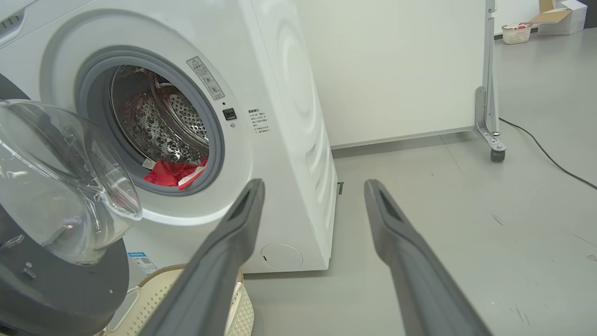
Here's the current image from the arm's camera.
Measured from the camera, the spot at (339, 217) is 30 inches away.
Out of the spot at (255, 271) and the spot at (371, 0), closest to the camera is the spot at (255, 271).
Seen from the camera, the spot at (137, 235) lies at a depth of 26 inches.
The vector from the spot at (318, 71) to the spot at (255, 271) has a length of 27 inches.
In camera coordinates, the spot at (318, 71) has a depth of 36 inches.
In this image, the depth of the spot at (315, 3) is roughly 32 inches.
